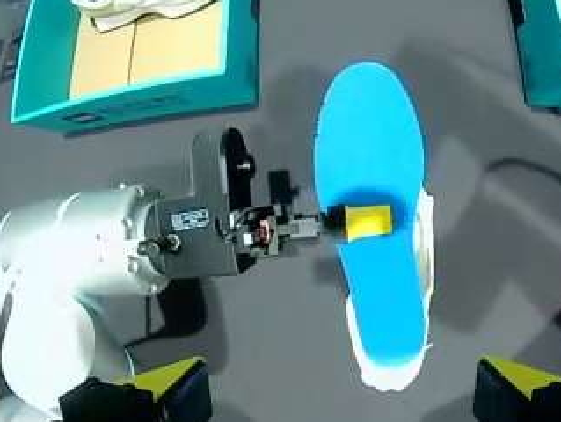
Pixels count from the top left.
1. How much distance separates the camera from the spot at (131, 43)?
557 mm.
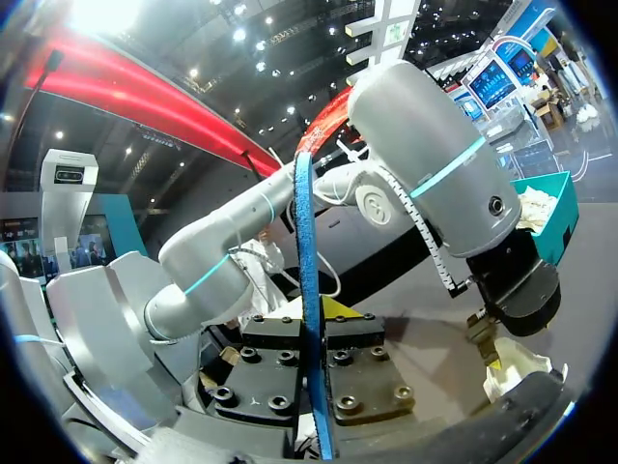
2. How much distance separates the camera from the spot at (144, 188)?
4780 mm.
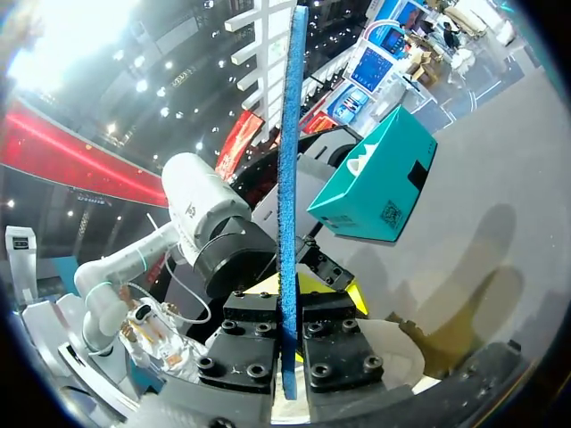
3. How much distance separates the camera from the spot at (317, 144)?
2758 mm.
